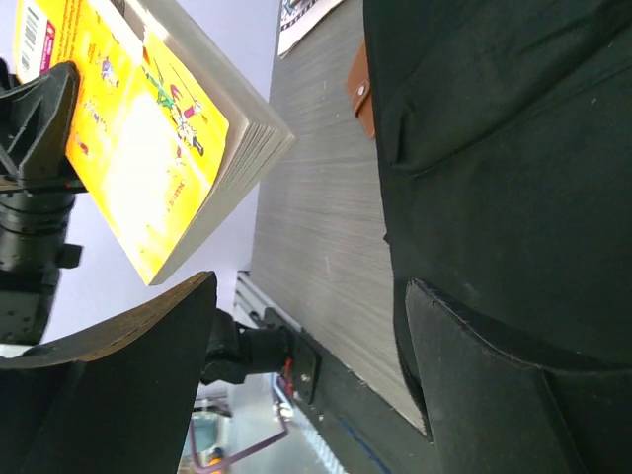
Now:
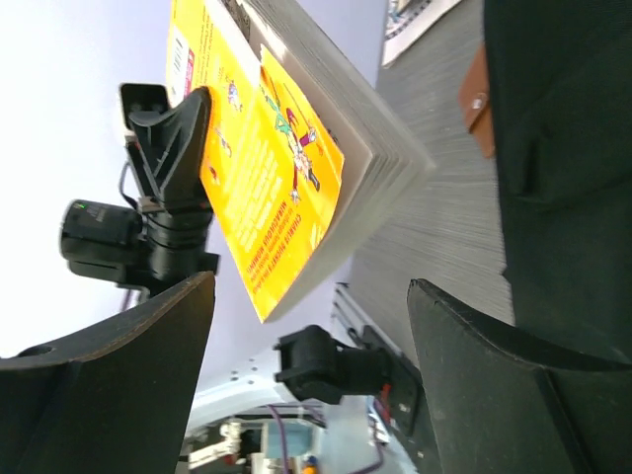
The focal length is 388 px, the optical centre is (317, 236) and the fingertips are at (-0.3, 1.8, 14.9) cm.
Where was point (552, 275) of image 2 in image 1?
[421, 231]
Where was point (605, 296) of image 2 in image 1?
[459, 243]
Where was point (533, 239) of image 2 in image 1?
[406, 202]
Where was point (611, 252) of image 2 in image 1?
[461, 206]
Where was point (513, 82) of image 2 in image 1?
[387, 67]
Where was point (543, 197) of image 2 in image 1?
[412, 163]
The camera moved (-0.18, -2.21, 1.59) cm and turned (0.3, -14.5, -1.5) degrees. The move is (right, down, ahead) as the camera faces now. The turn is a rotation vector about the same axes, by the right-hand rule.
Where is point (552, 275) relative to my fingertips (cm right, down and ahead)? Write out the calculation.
Same point in image 1: (421, 231)
Lens distortion: small
With the camera's turn undone = (421, 231) rotated by (-0.3, 14.5, 1.5) degrees = (537, 237)
Disparity in y = 237 − 275 = -38 px
Pixels from centre = 237 − 236 = 1 px
Depth = (focal length × move down − pixels from centre × move ahead) ÷ disparity = (388 × (-2.21) − 1 × 1.59) ÷ (-38) = (-857.48 − 1.59) ÷ (-38) = -859.07 ÷ (-38) = 22.6 cm
Right of the camera = (x − centre x) × depth ÷ focal length = (552 − 317) × 22.6 ÷ 388 = 13.7 cm
Down from the camera = (y − centre y) × depth ÷ focal length = (275 − 236) × 22.6 ÷ 388 = 2.3 cm
Offset = (right, down, depth) − fingertips = (13.7, 2.3, 22.6) − (-0.3, 1.8, 14.9) = (14.0, 0.5, 7.7) cm
Is that point where the fingertips would close? no
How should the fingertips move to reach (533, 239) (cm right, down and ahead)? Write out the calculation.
Same point in image 1: (406, 202)
Lens distortion: small
With the camera's turn undone = (406, 202) rotated by (-0.3, 14.5, 1.5) degrees = (519, 205)
Disparity in y = 205 − 239 = -34 px
Pixels from centre = 205 − 236 = -31 px
Depth = (focal length × move down − pixels from centre × move ahead) ÷ disparity = (388 × (-2.21) − (-31) × 1.59) ÷ (-34) = (-857.48 − (-49.29)) ÷ (-34) = -808.19 ÷ (-34) = 23.8 cm
Right of the camera ≈ 13.4 cm
Down from the camera ≈ 0.2 cm
Offset = (right, down, depth) − fingertips = (13.4, 0.2, 23.8) − (-0.3, 1.8, 14.9) = (13.7, -1.6, 8.9) cm
Is that point where the fingertips would close? no
